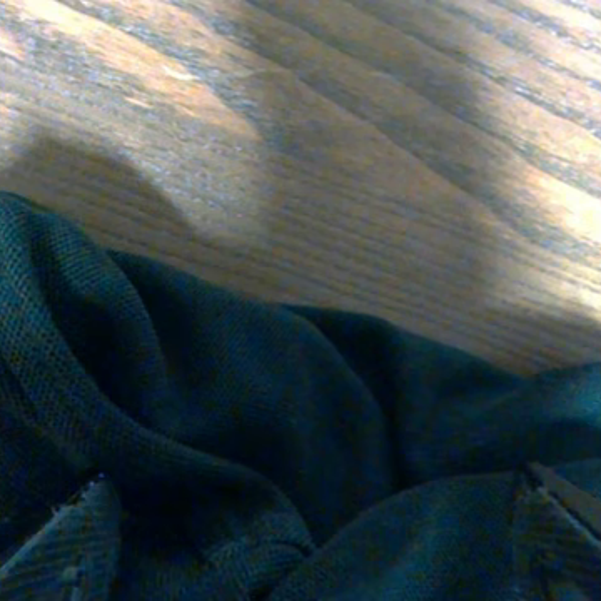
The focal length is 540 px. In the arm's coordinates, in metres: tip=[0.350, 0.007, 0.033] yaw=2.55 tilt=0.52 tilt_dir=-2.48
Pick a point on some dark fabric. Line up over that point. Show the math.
Dark fabric: at (4, 359)
Spot straight below the gripper: (277, 456)
Error right in the picture ≈ -0.051 m
Error up in the picture ≈ 0.022 m
Picture right, in the arm's axes = (cos(yaw), sin(yaw)) = (cos(2.55), sin(2.55)) = (-0.830, 0.558)
Picture up, in the arm's axes = (-sin(yaw), cos(yaw)) = (-0.558, -0.830)
Move = error right × picture right + error up × picture up = -0.051 × (-0.830, 0.558) + 0.022 × (-0.558, -0.830) = (0.030, -0.047) m
New position = tip + move = (0.350, 0.007) + (0.030, -0.047) = (0.380, -0.040) m
Distance to move = √(0.030² + (-0.047)²) = 0.056 m
Already lined up (within 0.02 m)? 0.056 ≥ 0.02, so no
